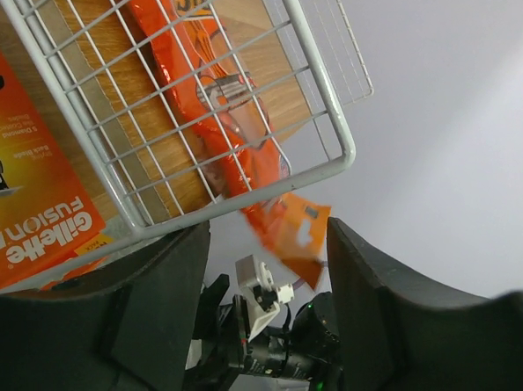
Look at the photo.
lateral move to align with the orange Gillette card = 148 mm left
